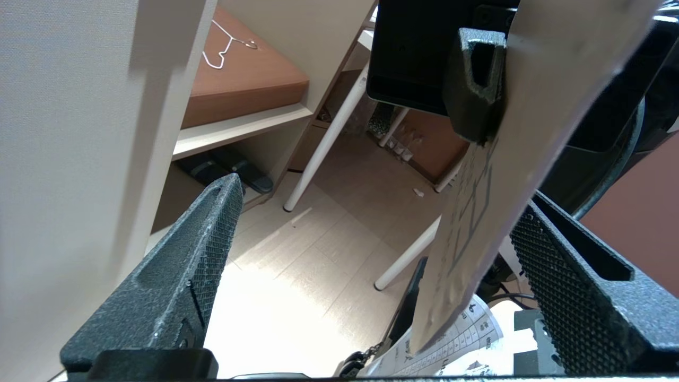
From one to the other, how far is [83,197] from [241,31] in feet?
2.598

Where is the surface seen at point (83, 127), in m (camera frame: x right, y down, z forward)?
(-0.269, -0.075, 0.358)

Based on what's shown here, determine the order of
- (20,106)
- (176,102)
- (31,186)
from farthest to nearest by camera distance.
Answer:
(176,102), (31,186), (20,106)

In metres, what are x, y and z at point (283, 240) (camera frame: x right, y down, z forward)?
(-0.205, 0.151, 1.256)

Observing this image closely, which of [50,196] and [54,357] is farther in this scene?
[54,357]

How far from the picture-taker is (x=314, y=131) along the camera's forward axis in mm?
1382

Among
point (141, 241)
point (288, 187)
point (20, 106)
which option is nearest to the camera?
point (20, 106)

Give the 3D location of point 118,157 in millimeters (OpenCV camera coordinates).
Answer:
(-278, -52, 429)

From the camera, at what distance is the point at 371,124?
2.131 meters

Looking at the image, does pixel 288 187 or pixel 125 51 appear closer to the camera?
pixel 125 51

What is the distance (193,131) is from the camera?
0.761 m

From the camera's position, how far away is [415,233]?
1.766 metres

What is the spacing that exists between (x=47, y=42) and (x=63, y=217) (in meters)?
0.230

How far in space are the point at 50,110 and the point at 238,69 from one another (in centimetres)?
59.4

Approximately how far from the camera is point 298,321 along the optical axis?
108.4 cm

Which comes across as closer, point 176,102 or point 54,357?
point 176,102

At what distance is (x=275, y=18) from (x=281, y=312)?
0.897 m

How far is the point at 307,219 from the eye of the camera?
4.552ft

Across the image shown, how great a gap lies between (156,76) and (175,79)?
2.8 centimetres

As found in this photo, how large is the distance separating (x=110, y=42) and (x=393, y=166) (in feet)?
6.079

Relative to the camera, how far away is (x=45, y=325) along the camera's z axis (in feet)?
1.772

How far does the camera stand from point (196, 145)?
0.739m

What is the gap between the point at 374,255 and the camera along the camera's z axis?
4.863 ft
